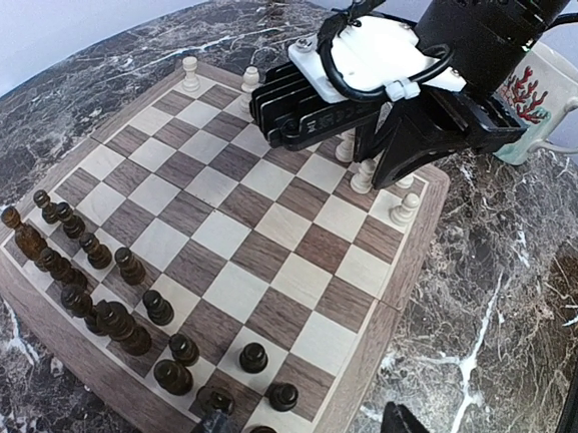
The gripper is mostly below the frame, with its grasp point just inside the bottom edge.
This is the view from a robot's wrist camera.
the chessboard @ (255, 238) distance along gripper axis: 0.144 m.
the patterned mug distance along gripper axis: 0.244 m.
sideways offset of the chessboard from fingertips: Left by 0.032 m.
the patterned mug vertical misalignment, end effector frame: Up by 0.123 m.
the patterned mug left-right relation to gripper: Right.
